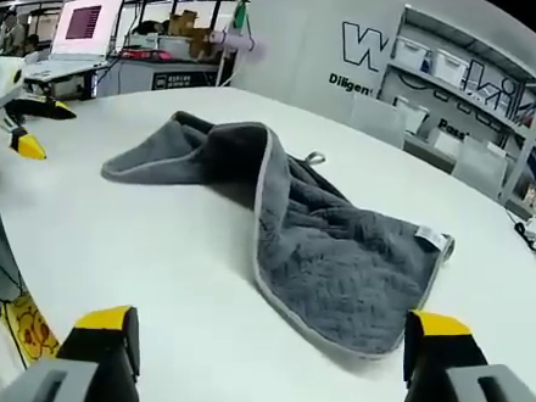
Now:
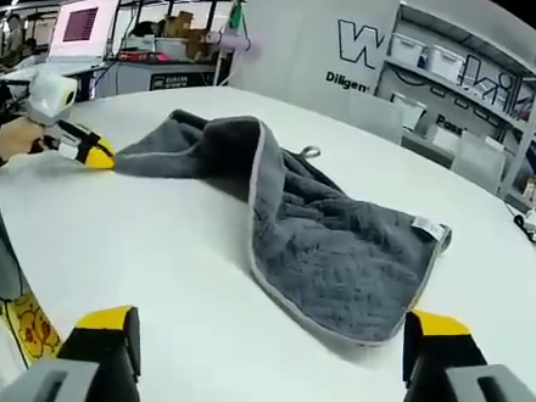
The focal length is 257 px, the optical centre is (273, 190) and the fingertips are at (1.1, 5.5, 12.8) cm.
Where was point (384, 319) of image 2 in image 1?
[386, 331]
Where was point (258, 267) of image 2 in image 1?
[263, 278]
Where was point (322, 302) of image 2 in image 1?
[326, 314]
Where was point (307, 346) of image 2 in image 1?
[309, 356]
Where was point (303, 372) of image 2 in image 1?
[306, 383]
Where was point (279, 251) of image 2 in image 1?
[284, 262]
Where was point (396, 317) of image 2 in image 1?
[398, 329]
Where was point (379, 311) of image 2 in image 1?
[382, 322]
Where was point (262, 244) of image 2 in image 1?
[267, 254]
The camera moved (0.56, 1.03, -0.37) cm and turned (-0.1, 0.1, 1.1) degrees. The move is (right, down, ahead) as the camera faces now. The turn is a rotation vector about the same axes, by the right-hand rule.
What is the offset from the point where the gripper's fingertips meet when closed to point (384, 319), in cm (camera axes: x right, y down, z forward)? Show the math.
Match in image 1: (386, 331)
Lens distortion: too large to triangulate
Depth by eye ≈ 22.5 cm
Right of the camera ≈ 11.5 cm
Down from the camera ≈ 13.5 cm
Offset = (right, down, depth) − fingertips = (11.5, 13.5, 22.5) − (1.1, 5.5, 12.8) = (10.4, 8.0, 9.7) cm
Between the fingers? no
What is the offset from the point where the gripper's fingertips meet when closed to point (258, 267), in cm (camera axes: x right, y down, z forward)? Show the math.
Match in image 1: (263, 278)
Lens distortion: too large to triangulate
Depth by eye ≈ 25.6 cm
Right of the camera ≈ -1.5 cm
Down from the camera ≈ 7.9 cm
Offset = (right, down, depth) − fingertips = (-1.5, 7.9, 25.6) − (1.1, 5.5, 12.8) = (-2.6, 2.4, 12.8) cm
Between the fingers? no
